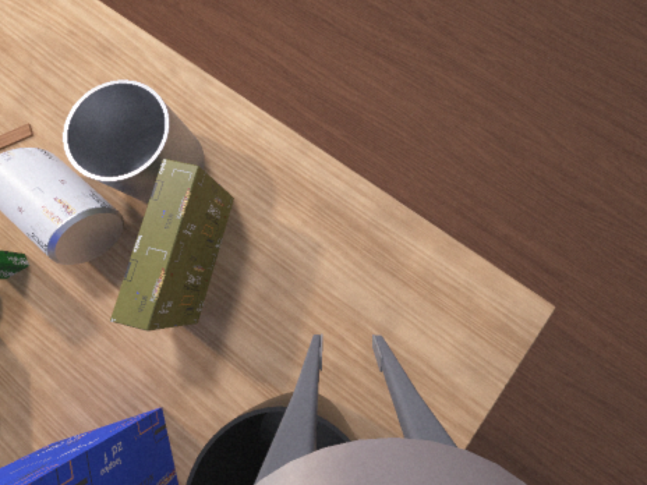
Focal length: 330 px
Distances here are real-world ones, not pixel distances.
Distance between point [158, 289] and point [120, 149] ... 8.2 in
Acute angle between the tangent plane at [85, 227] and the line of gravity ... 0 deg
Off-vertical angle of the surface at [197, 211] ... 0 deg
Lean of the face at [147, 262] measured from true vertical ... 90 deg
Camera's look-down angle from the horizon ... 79 deg
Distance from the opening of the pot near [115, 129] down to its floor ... 2.8 in
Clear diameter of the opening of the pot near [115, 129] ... 3.7 in
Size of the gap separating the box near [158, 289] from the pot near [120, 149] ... 0.6 in
